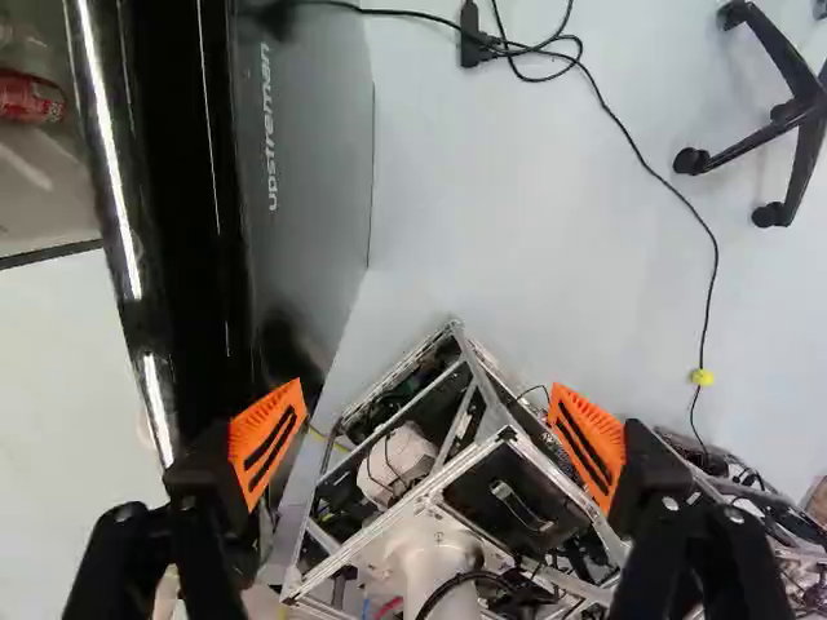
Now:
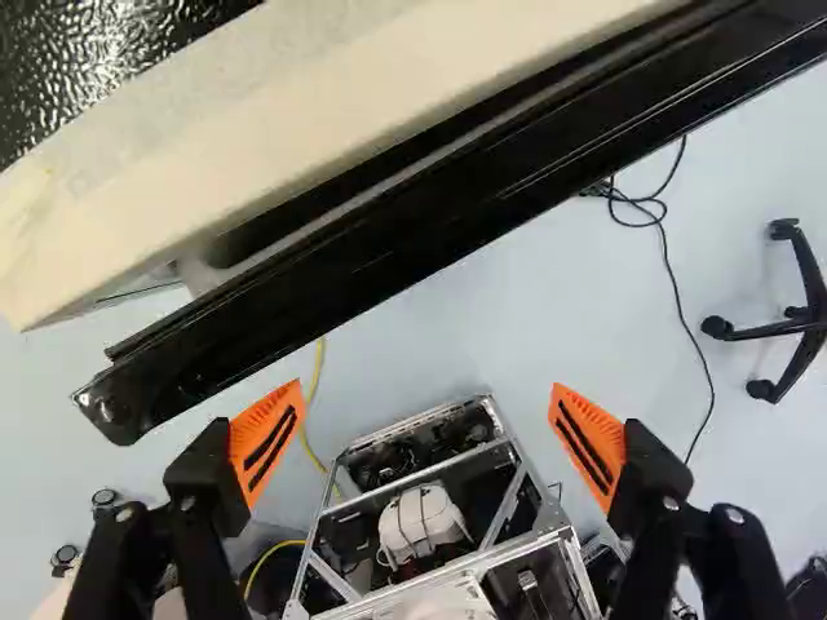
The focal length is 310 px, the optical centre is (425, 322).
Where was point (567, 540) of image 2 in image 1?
[513, 439]
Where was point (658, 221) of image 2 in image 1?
[576, 61]
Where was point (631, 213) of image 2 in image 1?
[541, 64]
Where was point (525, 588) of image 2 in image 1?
[501, 497]
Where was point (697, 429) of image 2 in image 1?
[707, 285]
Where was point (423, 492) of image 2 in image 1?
[388, 437]
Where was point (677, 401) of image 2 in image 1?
[673, 261]
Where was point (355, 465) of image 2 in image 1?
[352, 430]
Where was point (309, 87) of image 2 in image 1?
out of view
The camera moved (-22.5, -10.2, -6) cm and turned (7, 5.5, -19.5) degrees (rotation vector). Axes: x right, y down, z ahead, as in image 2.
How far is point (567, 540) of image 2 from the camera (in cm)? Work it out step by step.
Match in image 1: (513, 439)
Lens distortion: small
Corrected for the turn = (513, 439) rotated by (-7, -5.5, 19.5) degrees = (434, 501)
Disparity in x = 434 - 567 = -133 px
Pixels from centre = 434 - 425 = 9 px
Depth = (focal length · move right - pixels from centre · move ahead) / disparity = (310 · (-22.5) - 9 · (-6)) / (-133) = (-6975 - (-54)) / (-133) = -6921 / (-133) = 52.0 cm
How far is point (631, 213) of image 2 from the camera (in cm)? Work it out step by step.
Match in image 1: (541, 64)
Lens distortion: small
Corrected for the turn = (541, 64) rotated by (-7, -5.5, 19.5) degrees = (565, 171)
Disparity in x = 565 - 631 = -66 px
Pixels from centre = 565 - 425 = 140 px
Depth = (focal length · move right - pixels from centre · move ahead) / disparity = (310 · (-22.5) - 140 · (-6)) / (-66) = (-6975 - (-840)) / (-66) = -6135 / (-66) = 93.0 cm
